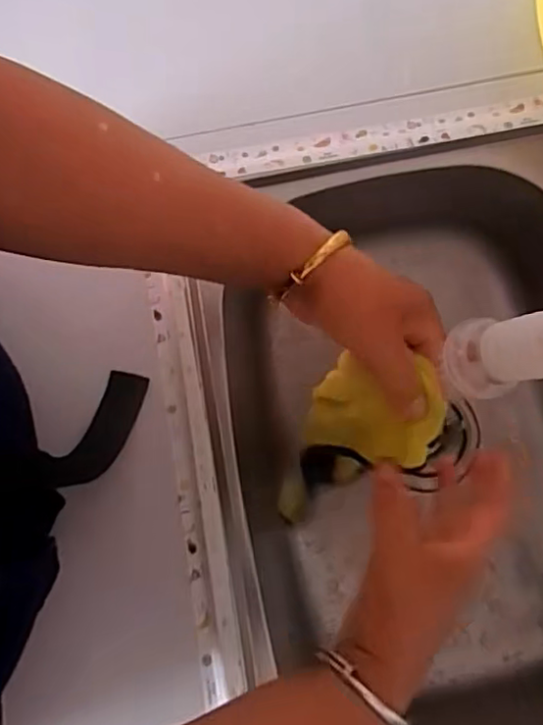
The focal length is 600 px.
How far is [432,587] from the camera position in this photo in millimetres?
353

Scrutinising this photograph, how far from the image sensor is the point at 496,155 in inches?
18.96

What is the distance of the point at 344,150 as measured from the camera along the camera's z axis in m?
0.489

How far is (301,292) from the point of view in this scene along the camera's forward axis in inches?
13.12

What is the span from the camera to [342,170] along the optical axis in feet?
1.614

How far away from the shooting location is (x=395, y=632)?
13.50 inches

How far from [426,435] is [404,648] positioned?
108 mm

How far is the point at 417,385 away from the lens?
346 mm

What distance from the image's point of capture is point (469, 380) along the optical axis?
0.307m

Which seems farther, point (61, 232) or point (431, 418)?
point (431, 418)

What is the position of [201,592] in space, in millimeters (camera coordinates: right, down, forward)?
(-48, 161, 488)

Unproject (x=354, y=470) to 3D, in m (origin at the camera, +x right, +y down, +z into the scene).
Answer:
(0.065, 0.079, 0.480)

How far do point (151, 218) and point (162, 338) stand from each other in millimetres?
211

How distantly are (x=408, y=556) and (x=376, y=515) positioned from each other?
2.7cm

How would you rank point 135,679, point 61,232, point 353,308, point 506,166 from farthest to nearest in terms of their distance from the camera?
point 135,679, point 506,166, point 353,308, point 61,232

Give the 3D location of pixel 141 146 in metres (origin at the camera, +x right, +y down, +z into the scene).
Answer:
(-0.064, -0.107, 0.292)

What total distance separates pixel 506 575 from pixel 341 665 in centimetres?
35.7

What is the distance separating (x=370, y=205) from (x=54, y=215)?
31.4 centimetres

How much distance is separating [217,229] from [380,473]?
179mm

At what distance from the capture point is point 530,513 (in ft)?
2.046

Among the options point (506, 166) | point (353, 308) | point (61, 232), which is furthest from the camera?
point (506, 166)

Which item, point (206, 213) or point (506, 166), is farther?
point (506, 166)

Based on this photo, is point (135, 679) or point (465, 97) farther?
point (135, 679)
